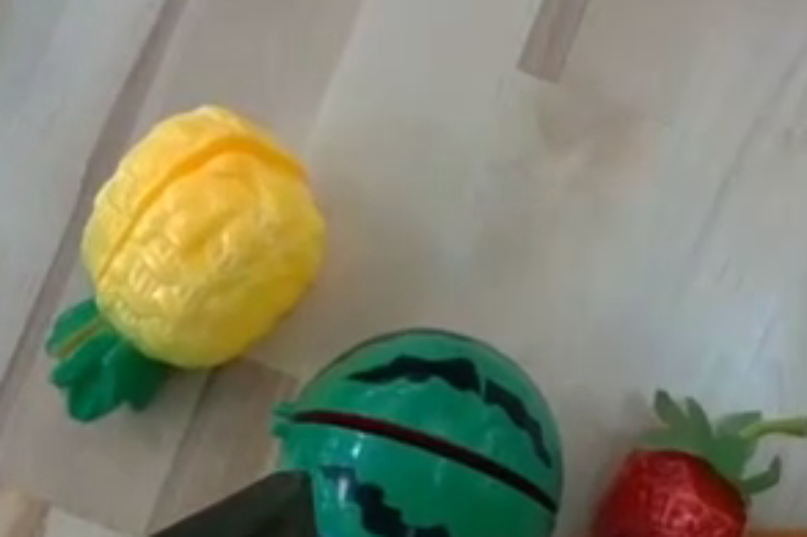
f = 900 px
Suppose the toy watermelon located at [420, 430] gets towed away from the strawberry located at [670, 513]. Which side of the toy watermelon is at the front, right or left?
left
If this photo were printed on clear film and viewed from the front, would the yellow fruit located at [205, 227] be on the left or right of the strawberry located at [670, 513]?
left
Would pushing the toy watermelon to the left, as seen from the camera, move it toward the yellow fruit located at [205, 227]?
yes
